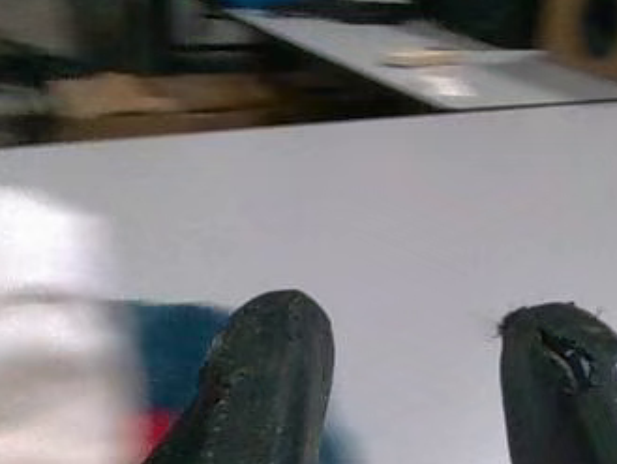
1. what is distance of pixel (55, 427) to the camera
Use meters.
0.245 meters from the camera.
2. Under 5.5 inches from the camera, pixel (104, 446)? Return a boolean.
False
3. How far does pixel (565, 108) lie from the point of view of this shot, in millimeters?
Maybe 1007 millimeters.
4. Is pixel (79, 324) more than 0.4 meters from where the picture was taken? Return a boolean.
False
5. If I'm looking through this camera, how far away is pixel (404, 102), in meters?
Somewhere near 1.052 meters.
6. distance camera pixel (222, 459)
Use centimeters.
Somewhere near 6.4 centimeters.
